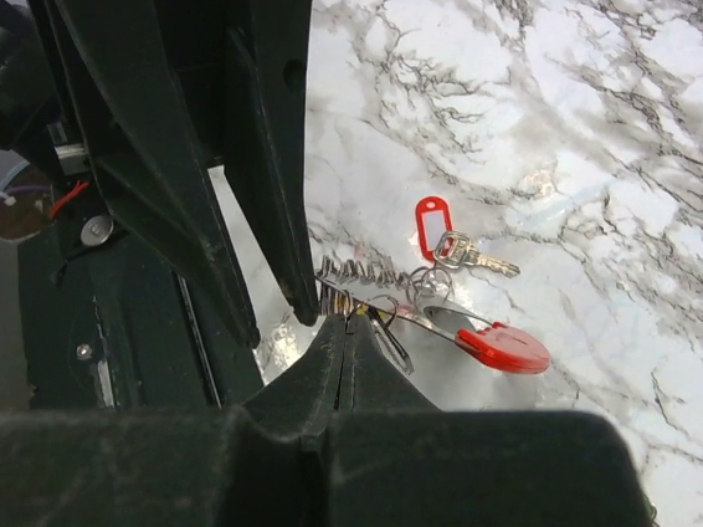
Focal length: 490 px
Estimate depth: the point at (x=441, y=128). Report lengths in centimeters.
In camera coordinates, the point at (x=441, y=128) has a depth of 35.8 centimeters.

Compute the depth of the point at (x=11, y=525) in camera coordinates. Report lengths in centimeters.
The depth of the point at (x=11, y=525) is 3.1 centimeters.

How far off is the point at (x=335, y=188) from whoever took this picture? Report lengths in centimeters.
The camera is separated from the point at (x=335, y=188) by 36.0 centimeters.

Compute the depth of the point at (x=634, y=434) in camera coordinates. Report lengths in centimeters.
The point at (x=634, y=434) is at a depth of 23.9 centimeters.

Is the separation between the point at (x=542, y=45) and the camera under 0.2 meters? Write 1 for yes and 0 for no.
0

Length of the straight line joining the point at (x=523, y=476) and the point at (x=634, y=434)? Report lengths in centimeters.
Going straight from the point at (x=523, y=476) to the point at (x=634, y=434) covers 25.6 centimeters.

